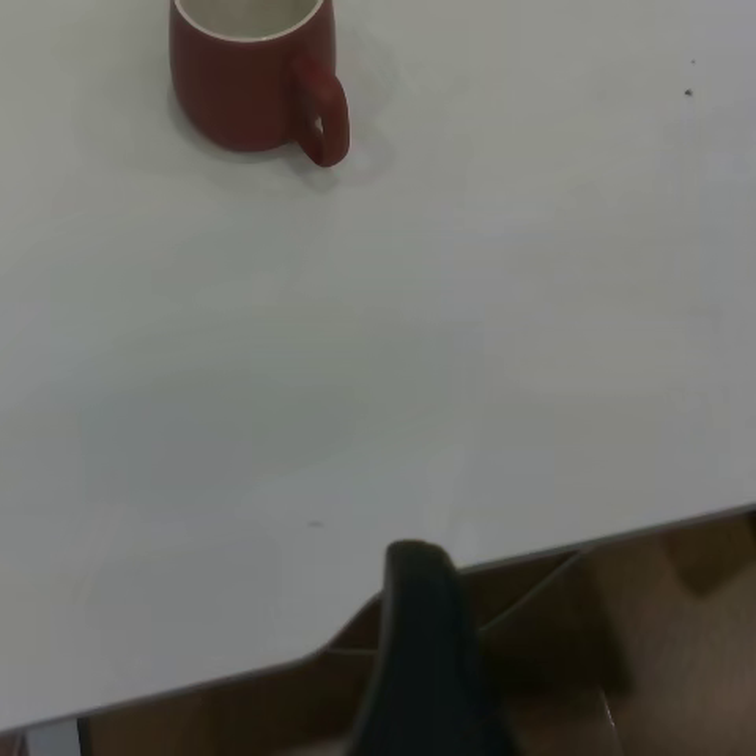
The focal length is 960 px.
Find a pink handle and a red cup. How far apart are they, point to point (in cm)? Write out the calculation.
Pink handle: pixel (326, 145), depth ≈ 52.1 cm
Red cup: pixel (254, 62), depth ≈ 49.5 cm
Gap in the image plane ≈ 5.3 cm
Depth gap = 52.1 − 49.5 = 2.6 cm
Straight-line distance = √(gap in the image plane² + depth gap²) = √(5.3² + 2.6²) = 5.9 cm
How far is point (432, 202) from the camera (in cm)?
54.0
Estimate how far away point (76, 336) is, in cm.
50.9
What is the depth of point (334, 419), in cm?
48.8
